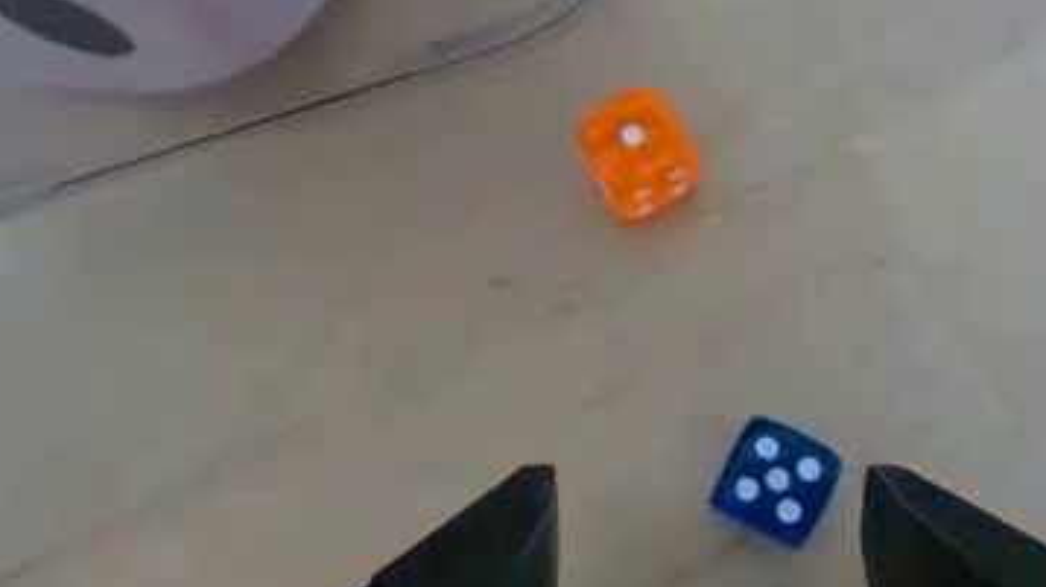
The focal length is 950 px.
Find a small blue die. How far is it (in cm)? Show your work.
Position in the image: (775, 483)
Opposite edges: (732, 458), (826, 505)
Size in the image = √((826 − 732)² + (505 − 458)²) = 105 px
True size ≈ 1.4 cm
Distance = focal length × true size / size in the image = 950 × 1.4 / 105 = 12.7 cm
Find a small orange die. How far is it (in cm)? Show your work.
Position in the image: (635, 138)
Opposite edges: (611, 101), (667, 203)
Size in the image = √((667 − 611)² + (203 − 101)²) = 116 px
True size ≈ 1.7 cm
Distance = focal length × true size / size in the image = 950 × 1.7 / 116 = 13.9 cm
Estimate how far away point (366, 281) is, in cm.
14.7
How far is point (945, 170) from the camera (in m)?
0.143
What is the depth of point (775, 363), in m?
0.140
